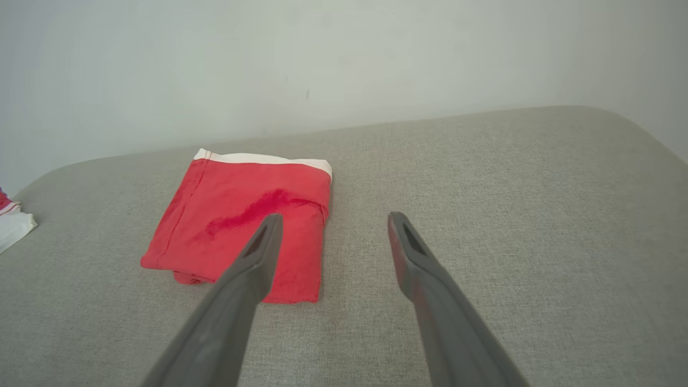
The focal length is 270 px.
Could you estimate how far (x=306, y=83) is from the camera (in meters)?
0.51

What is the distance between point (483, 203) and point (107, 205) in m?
0.48

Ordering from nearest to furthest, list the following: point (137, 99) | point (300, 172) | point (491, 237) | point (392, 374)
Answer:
point (392, 374)
point (491, 237)
point (300, 172)
point (137, 99)

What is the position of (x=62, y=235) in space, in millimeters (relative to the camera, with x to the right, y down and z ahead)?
(-378, 29, 334)

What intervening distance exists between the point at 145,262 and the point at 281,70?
0.42 m

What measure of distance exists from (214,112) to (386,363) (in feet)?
1.93

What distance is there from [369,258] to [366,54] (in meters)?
0.40

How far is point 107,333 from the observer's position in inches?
9.29

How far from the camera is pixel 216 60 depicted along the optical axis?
49.0cm

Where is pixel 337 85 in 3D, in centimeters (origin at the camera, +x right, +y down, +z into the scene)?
(-1.7, -25.0, 51.1)

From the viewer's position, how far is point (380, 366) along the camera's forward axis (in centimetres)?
18.9

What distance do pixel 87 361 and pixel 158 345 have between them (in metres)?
0.07

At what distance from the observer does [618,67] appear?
44.9cm

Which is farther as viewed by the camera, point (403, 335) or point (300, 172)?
point (300, 172)

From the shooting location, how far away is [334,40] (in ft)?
1.50

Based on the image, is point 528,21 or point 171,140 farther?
point 171,140

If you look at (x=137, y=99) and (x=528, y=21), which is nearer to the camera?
(x=528, y=21)

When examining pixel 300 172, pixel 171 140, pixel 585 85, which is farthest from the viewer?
pixel 171 140

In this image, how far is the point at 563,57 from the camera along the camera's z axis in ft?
1.47

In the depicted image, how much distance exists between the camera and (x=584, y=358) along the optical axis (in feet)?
0.56

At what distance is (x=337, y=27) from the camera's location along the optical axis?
1.453 ft

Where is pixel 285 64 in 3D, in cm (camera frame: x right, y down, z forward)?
(-11.3, -28.0, 49.1)

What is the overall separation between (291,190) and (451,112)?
0.42 m
